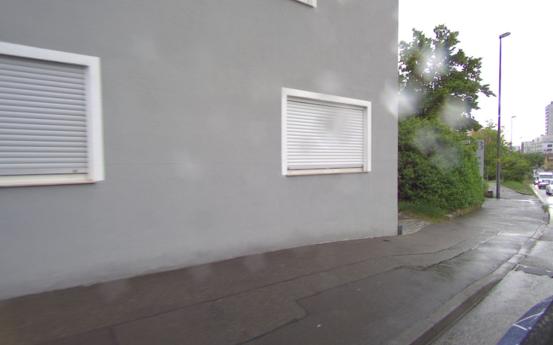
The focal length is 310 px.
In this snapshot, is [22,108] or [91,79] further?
[91,79]

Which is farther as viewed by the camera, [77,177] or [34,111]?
[77,177]

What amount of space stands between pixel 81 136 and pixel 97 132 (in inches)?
6.6

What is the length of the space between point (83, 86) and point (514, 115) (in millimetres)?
57366

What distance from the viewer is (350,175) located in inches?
235

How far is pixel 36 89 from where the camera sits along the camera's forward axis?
317 centimetres

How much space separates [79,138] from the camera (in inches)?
135

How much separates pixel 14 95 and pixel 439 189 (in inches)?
424

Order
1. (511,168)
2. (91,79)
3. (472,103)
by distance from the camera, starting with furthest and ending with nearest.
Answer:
(511,168) > (472,103) > (91,79)

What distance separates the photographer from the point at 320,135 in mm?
5625

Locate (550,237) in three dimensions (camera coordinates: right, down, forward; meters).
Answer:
(6.50, 1.49, 7.45)

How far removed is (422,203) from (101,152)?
9.26 meters

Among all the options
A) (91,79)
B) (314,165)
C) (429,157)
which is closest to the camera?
(91,79)

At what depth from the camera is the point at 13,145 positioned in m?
3.09

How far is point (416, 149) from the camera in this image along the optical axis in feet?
36.1

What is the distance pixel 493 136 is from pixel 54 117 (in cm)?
9446

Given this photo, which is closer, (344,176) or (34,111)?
(34,111)

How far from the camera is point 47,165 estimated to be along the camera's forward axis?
3.25 meters

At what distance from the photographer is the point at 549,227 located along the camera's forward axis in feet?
29.3

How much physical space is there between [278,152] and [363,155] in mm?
2180

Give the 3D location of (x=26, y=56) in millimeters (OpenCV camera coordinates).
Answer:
(-2510, -1121, 3104)

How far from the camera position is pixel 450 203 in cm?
1012

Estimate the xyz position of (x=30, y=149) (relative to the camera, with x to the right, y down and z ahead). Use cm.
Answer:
(-252, -22, 318)
